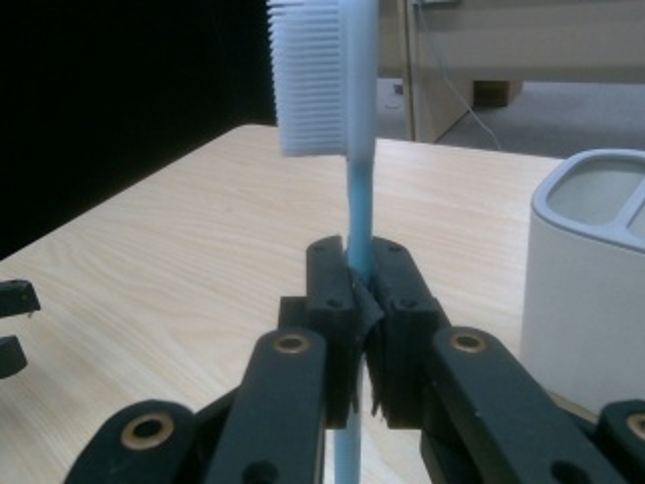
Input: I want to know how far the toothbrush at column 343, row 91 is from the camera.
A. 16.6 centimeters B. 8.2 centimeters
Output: B
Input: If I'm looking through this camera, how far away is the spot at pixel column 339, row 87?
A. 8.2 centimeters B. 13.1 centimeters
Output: A
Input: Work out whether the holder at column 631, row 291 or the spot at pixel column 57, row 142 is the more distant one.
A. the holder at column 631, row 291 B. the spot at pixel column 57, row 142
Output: B
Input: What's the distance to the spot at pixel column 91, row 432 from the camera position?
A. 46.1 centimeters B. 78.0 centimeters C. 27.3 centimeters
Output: C
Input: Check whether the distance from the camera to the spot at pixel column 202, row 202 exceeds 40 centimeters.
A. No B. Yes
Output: B
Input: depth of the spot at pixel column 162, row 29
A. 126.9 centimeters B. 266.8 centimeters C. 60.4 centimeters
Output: A
